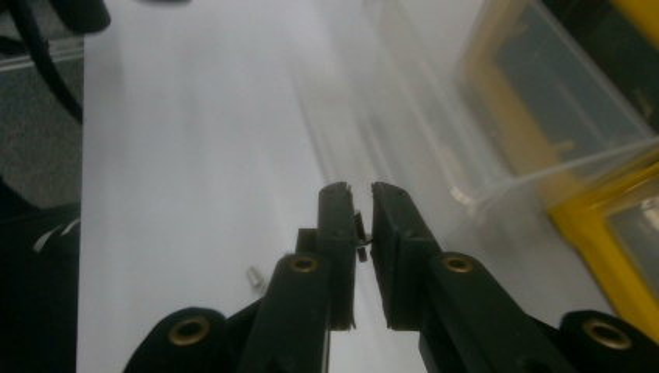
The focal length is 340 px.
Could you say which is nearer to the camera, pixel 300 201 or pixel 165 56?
pixel 300 201

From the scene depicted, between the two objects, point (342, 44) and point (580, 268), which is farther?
point (342, 44)

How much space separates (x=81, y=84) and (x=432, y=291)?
1315 millimetres

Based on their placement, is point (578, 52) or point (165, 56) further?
point (165, 56)

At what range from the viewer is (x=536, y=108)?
0.588 ft

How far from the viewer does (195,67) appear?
26.7cm

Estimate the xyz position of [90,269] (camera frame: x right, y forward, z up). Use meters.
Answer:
(-0.141, 0.198, -0.049)

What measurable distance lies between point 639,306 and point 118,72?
0.37 meters

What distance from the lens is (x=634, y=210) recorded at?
0.18 m

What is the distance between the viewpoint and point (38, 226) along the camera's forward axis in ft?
1.09

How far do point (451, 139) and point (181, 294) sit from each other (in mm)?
206

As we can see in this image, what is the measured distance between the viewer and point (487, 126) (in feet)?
0.82

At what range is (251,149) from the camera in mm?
237

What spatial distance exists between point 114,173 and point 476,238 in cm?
24.2

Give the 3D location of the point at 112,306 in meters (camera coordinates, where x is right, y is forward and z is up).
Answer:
(-0.123, 0.190, -0.068)

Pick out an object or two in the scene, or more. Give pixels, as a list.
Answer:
- small dark screw (359, 230)

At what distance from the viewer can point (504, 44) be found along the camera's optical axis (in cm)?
18.8

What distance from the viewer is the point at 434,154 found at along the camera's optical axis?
0.24 meters
